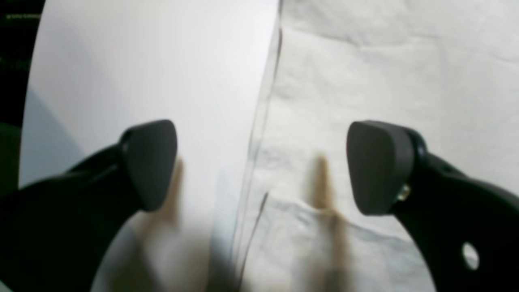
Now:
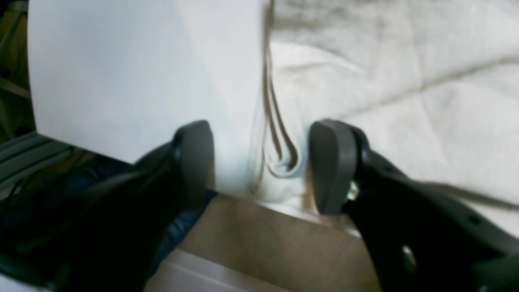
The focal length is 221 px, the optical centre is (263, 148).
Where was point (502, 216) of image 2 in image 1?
out of view
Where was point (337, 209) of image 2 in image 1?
on the gripper
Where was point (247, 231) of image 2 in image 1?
out of view
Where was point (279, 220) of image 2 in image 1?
out of view
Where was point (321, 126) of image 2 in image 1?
on the gripper
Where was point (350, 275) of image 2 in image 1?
out of view
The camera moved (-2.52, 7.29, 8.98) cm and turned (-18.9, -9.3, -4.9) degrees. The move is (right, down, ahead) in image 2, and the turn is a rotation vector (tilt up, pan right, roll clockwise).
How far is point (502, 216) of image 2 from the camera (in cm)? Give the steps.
Match in image 1: out of view, so can't triangulate
Estimated depth ≈ 10.1 cm
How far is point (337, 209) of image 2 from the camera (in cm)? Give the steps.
Match in image 1: it moves with the camera, so can't triangulate
Estimated depth ≈ 8.5 cm
